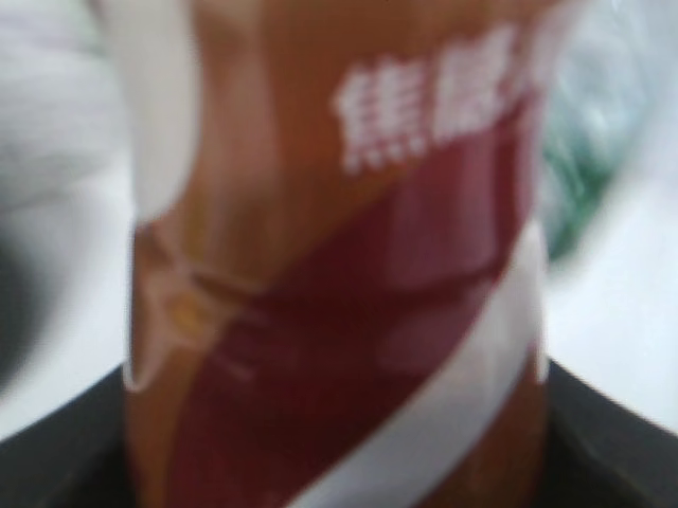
> Note to self: check how much farther the point at (12, 256) is from the camera than the point at (70, 414).
Roughly 12.5 cm.
> Note to self: check how much farther the point at (607, 293) is from the camera than the point at (61, 491).
Roughly 11.5 cm.
> Note to self: check how much farther the point at (608, 207) is from the camera than the point at (525, 455).
Roughly 12.3 cm.
> I'd like the distance from the camera to the point at (612, 472).
Somewhere near 6.1 cm.
